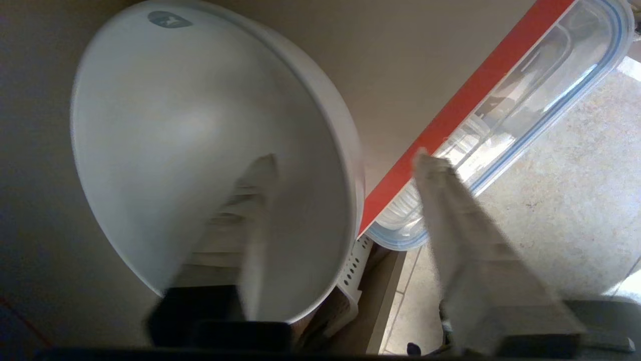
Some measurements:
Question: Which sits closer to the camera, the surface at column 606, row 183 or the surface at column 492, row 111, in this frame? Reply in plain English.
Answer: The surface at column 492, row 111 is nearer.

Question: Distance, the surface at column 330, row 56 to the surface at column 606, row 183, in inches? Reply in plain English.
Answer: Just about 23 in.

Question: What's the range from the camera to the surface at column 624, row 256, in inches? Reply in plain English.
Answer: 21 in or so.

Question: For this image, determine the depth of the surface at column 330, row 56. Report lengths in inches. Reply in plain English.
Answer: Maybe 5 in.

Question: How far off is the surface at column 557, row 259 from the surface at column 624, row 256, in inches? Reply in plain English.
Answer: Somewhere around 4 in.

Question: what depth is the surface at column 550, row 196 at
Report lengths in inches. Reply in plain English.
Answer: 21 in from the camera.

